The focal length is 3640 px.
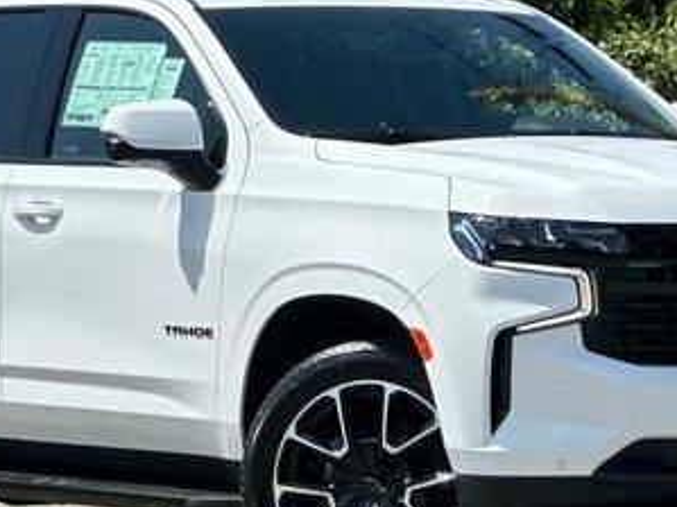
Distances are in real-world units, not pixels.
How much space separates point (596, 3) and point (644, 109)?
8.36 metres

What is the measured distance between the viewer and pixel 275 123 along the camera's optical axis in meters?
11.6

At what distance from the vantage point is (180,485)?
38.8ft

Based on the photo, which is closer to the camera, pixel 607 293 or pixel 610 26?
pixel 607 293

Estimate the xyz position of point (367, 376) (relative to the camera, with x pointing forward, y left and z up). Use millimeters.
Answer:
(10984, -89, -372)

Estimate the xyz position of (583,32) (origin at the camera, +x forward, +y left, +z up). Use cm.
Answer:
(2063, -138, 125)

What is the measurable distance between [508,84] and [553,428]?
71.1 inches

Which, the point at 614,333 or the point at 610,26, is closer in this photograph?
the point at 614,333

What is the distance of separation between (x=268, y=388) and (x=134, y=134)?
90 cm

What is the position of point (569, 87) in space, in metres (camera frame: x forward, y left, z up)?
(12.36, -0.78, 0.56)

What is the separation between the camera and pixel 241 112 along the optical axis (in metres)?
11.6

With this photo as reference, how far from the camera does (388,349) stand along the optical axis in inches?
435

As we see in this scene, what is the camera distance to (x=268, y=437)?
1118 cm

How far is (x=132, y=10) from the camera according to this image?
12.2 metres

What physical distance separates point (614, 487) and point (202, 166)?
5.90 ft

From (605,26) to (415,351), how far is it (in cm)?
988

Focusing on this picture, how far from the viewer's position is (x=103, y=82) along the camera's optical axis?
1218 cm

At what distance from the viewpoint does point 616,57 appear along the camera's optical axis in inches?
763

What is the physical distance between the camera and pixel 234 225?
11459mm

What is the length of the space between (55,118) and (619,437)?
2.60 meters
